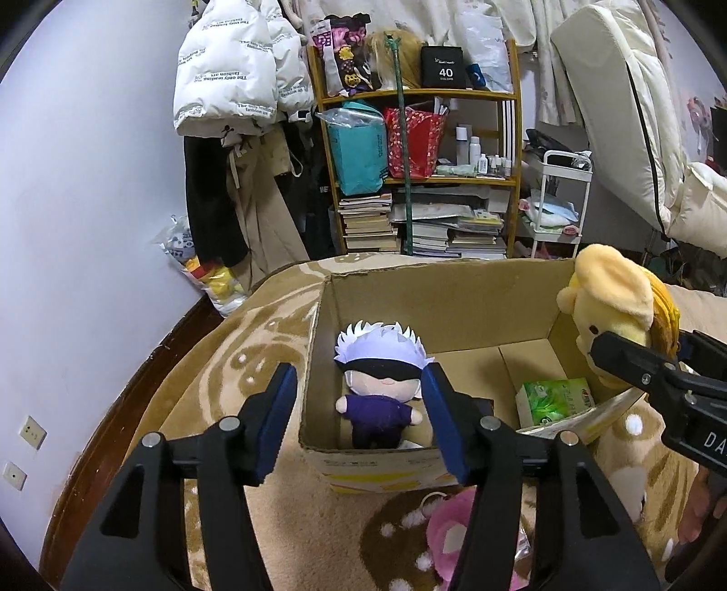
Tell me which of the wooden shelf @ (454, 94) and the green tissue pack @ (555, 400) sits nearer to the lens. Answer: the green tissue pack
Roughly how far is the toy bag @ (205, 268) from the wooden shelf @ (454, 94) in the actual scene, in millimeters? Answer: 1063 millimeters
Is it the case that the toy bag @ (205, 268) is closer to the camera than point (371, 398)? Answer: no
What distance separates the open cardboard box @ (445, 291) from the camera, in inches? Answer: 9.2 inches
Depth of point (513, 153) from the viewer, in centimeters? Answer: 80.5 centimeters
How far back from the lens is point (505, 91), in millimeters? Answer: 650 millimeters
